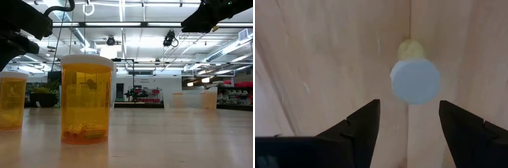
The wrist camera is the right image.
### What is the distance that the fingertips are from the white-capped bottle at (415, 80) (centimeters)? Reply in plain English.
The Euclidean distance from the gripper fingertips to the white-capped bottle at (415, 80) is 2.5 cm.

